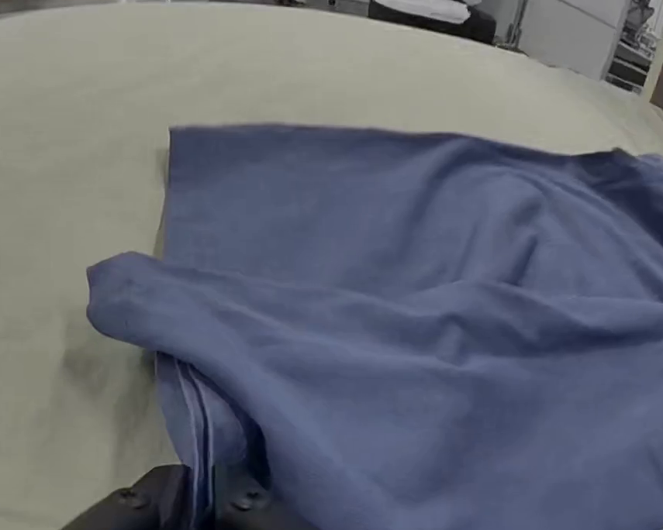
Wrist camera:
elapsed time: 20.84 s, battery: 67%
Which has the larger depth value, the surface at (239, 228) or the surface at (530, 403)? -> Probably the surface at (239, 228).
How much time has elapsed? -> 20.84 s
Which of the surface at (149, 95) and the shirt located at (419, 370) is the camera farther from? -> The surface at (149, 95) is the farther one.
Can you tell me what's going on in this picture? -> A dark two-fingered gripper is at the edge of a rumpled blue garment lying on a pale, cloth-like surface.
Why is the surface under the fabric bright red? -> It isn't red; it's a pale beige-green.
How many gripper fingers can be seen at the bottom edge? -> Two
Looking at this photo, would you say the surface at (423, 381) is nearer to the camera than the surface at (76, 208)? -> Yes
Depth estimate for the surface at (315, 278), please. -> Roughly 9.1 inches from the viewpoint.
